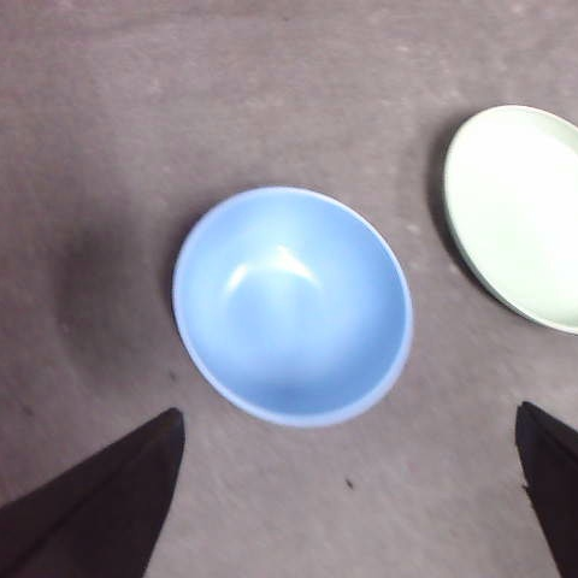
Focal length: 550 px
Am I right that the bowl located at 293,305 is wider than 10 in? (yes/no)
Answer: No.
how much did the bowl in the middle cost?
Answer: i can't tell its price from a photo.
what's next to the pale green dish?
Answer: a blue bowl
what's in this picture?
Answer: a blue bowl and a pale green dish sit on a grayish surface, with two dark gripper fingers at the bottom edges.
